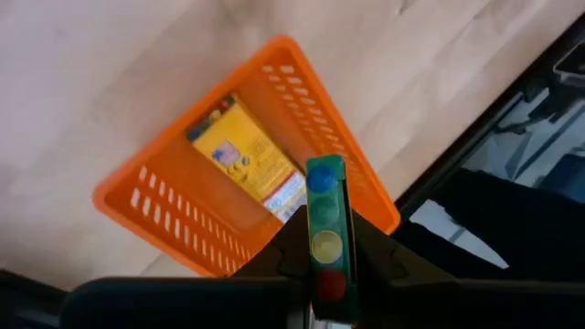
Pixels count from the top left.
[request] Please tell me the depth of point 108,252 as seen from the camera. Report lengths in millimetres. Roughly is fine. Format: JSON
[reply] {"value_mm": 197}
[request] Give me the depth of the orange basket at 174,197. Report lengths in millimetres. Roughly is fine. Format: JSON
[reply] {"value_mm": 185}
[request] What distance separates the crayon packet at 325,228 from the camera? Report lengths in millimetres. Roughly is fine. Format: JSON
[reply] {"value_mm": 69}
[request] Please tell me the depth of point 223,76 as seen from the camera. Report lengths in millimetres. Roughly is fine. Format: JSON
[reply] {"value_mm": 181}
[request] How far does the crayon packet at 325,228 sit from point 371,24? Report lengths in millimetres. Roughly is fine. Format: JSON
[reply] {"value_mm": 185}
[request] What is the depth value of point 371,24? Report lengths in millimetres. Roughly is fine. Format: JSON
[reply] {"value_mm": 207}
